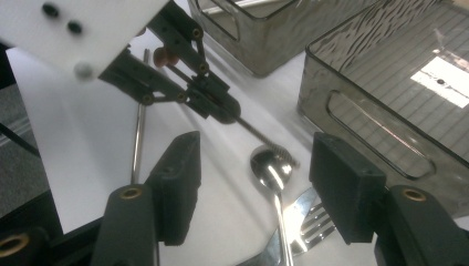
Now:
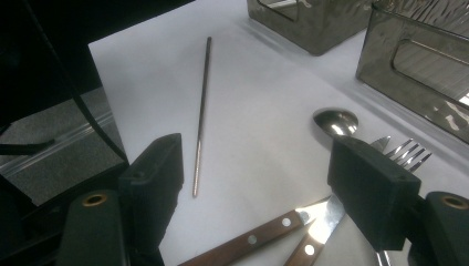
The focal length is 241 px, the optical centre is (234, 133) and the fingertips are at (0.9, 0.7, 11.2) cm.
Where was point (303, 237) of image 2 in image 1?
out of view
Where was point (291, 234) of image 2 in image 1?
out of view
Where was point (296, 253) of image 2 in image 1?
out of view
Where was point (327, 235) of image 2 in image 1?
out of view
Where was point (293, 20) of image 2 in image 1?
[235, 39]
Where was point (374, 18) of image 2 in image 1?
[308, 61]
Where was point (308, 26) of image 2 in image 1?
[249, 48]
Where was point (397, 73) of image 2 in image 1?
[332, 116]
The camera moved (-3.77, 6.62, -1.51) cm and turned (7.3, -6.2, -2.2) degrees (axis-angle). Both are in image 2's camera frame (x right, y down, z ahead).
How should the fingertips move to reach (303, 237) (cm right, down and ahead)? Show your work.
In image 1: out of view, so can't triangulate
Depth ≈ 16.1 cm
Right of the camera = (x - centre x) · depth / focal length = (303 - 234) · 16.1 / 241 = 4.6 cm
Down from the camera = (y - centre y) · depth / focal length = (237 - 133) · 16.1 / 241 = 6.9 cm
Offset = (right, down, depth) - fingertips = (4.6, 6.9, 16.1) - (0.9, 0.7, 11.2) = (3.7, 6.2, 4.9) cm
If I closed now, would that point be between the fingertips? no
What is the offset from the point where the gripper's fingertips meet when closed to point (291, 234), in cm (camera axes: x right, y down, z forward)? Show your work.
In image 1: out of view, so can't triangulate
Depth ≈ 17.0 cm
Right of the camera = (x - centre x) · depth / focal length = (291 - 234) · 17.0 / 241 = 4.0 cm
Down from the camera = (y - centre y) · depth / focal length = (234 - 133) · 17.0 / 241 = 7.1 cm
Offset = (right, down, depth) - fingertips = (4.0, 7.1, 17.0) - (0.9, 0.7, 11.2) = (3.1, 6.4, 5.8) cm
If I closed now, would that point be between the fingertips? no
